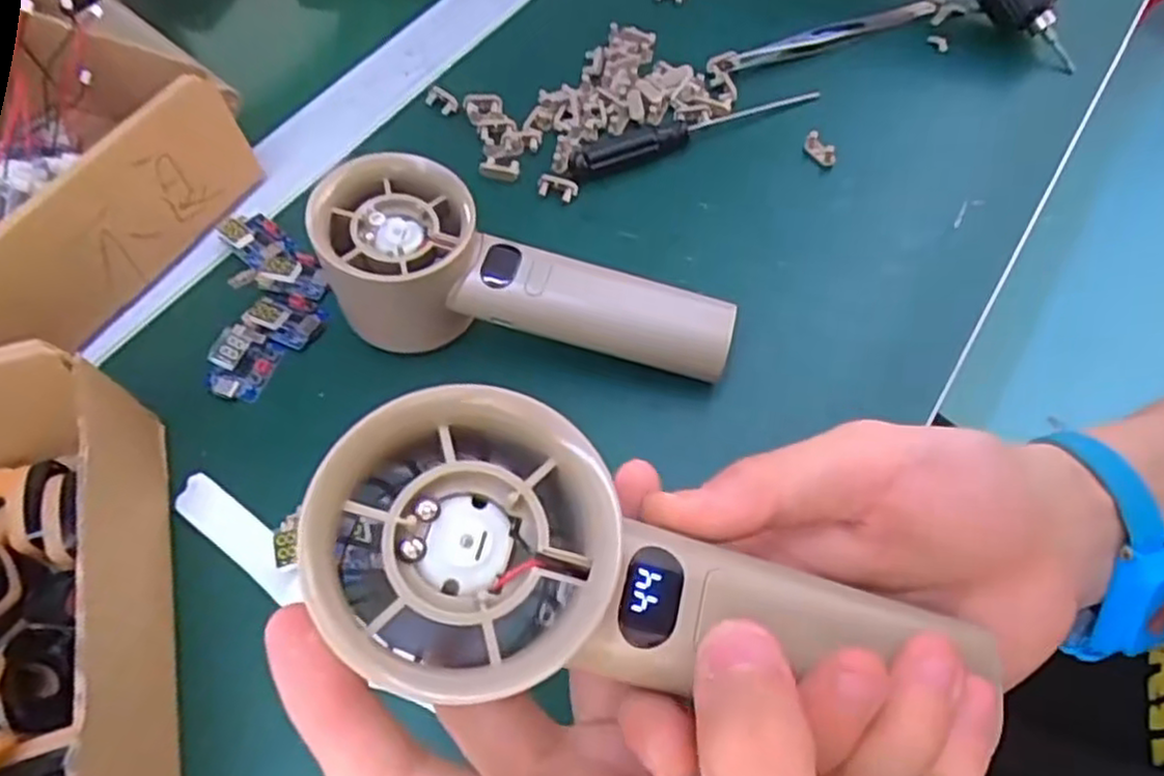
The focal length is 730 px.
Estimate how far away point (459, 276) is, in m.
0.254
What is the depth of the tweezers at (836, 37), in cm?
40.2
